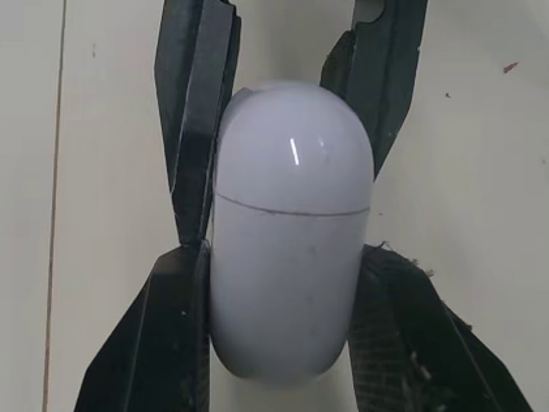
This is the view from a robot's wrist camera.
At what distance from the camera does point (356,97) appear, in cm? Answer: 10.3 cm.
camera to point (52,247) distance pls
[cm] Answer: 18.8 cm.
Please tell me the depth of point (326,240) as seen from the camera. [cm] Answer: 7.2 cm.
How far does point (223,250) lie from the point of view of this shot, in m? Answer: 0.075 m.
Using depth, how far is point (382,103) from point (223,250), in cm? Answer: 4.9 cm.
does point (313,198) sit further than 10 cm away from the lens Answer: No.
